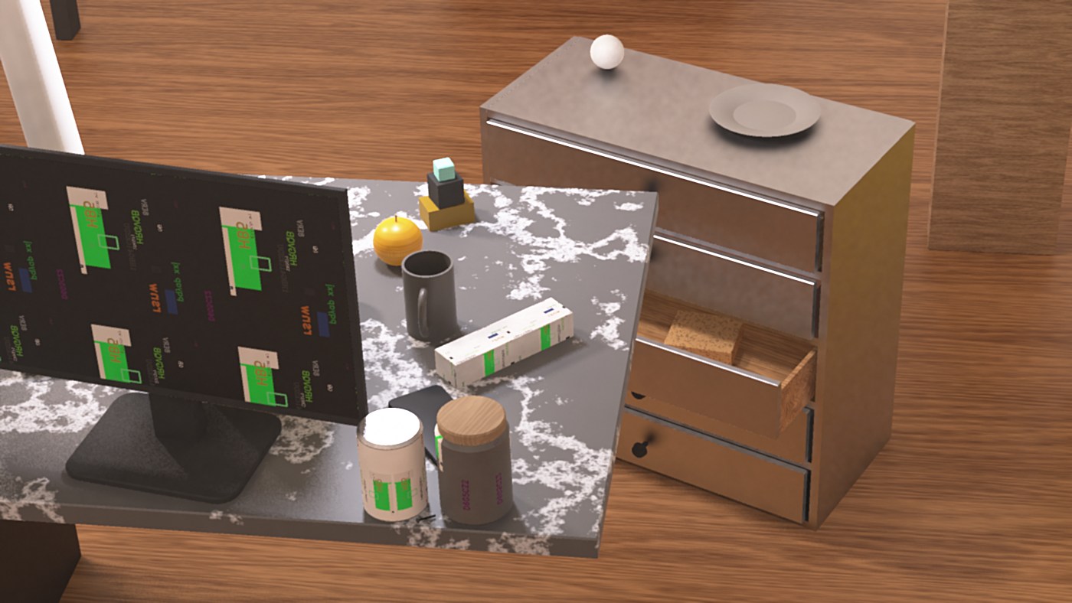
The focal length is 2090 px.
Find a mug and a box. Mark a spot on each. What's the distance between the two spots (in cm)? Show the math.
Mug: pixel (429, 295), depth ~ 260.5 cm
Box: pixel (504, 343), depth ~ 257.3 cm
Gap in the image plane ~ 11.0 cm
Depth gap = 260.5 - 257.3 = 3.2 cm
Total distance = sqrt(gap in the image plane**2 + depth gap**2) = sqrt(11.0**2 + 3.2**2) = 11.5 cm
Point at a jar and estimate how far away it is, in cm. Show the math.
Position in the image: (474, 460)
Edge pixels: (470, 395), (477, 524)
Apparent size = sqrt((477 - 470)**2 + (524 - 395)**2) = 129 px
Real size ~ 14.4 cm
Depth = focal length * real size / apparent size = 2090 * 14.4 / 129 = 233.3 cm
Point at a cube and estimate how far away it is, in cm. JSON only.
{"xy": [444, 169], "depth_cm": 283.3}
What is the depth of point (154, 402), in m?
2.449
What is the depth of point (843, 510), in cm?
353.0
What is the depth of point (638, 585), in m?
3.388
